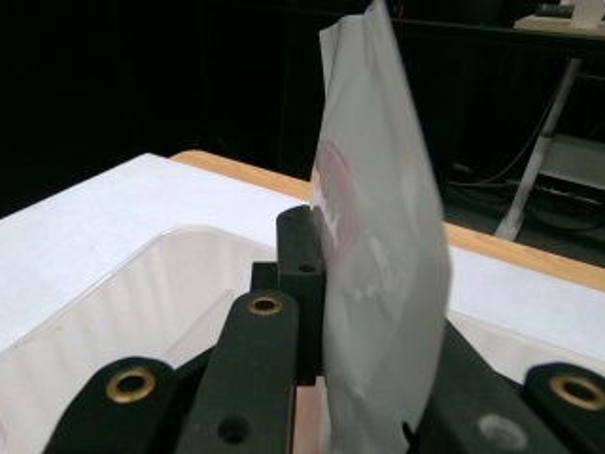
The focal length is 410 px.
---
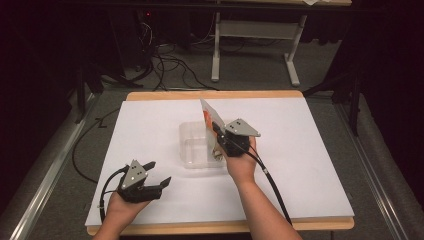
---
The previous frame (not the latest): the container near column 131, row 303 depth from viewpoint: 0.20 meters
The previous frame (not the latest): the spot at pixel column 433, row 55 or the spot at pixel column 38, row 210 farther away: The spot at pixel column 433, row 55
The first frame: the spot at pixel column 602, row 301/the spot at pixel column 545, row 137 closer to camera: The spot at pixel column 602, row 301
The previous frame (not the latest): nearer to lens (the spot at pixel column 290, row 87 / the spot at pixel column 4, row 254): The spot at pixel column 4, row 254
